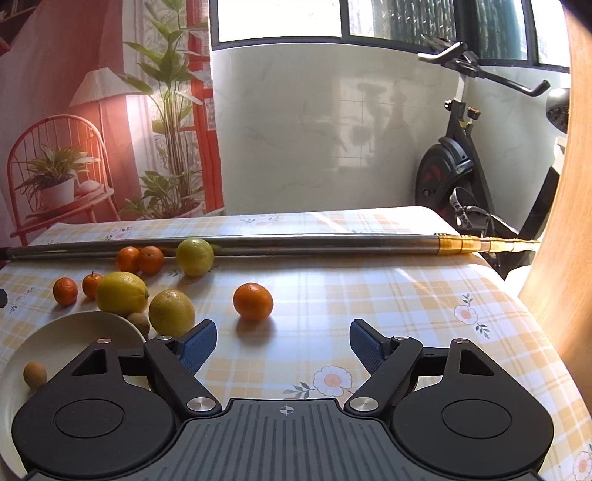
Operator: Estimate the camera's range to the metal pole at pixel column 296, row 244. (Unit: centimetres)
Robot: It's roughly 35.4 cm from the lens.
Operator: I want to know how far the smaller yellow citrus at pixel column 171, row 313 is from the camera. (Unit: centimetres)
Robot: The depth is 23.5 cm.
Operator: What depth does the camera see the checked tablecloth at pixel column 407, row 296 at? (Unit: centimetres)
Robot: Looks like 28.5 cm.
